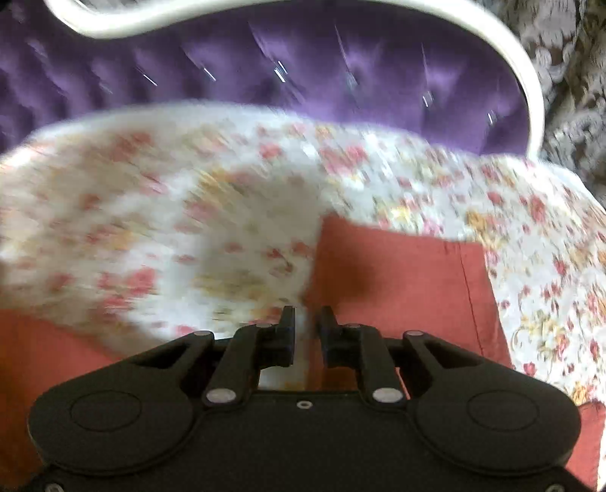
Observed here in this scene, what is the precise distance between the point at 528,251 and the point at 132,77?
1.802 ft

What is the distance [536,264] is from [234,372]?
0.294m

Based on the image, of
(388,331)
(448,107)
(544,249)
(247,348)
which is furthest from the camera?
(448,107)

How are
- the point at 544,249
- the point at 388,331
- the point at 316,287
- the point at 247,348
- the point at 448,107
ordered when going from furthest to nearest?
the point at 448,107, the point at 544,249, the point at 316,287, the point at 388,331, the point at 247,348

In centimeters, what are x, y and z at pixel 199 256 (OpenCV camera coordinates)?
(-8.0, 0.7, 19.7)

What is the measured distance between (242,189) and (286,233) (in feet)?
0.204

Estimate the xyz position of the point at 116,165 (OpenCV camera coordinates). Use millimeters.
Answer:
(-212, -91, 252)

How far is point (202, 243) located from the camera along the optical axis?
0.204 metres

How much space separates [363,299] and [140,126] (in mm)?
337

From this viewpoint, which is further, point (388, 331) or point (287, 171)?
point (287, 171)

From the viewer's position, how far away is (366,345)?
0.266 feet

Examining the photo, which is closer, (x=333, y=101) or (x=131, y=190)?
(x=131, y=190)

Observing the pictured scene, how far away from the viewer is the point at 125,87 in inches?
11.94

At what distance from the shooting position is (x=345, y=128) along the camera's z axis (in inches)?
12.28

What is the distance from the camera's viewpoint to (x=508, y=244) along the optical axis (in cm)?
22.8

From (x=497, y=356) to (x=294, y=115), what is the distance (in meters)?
0.325

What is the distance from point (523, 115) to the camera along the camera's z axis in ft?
0.888

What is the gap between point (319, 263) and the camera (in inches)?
7.95

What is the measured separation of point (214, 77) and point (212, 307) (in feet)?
0.929

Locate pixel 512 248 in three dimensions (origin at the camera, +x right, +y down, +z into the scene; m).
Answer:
(0.203, 0.002, 0.224)

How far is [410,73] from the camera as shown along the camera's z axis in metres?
0.261

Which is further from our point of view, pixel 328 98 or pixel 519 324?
pixel 328 98

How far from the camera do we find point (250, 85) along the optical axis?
296 mm
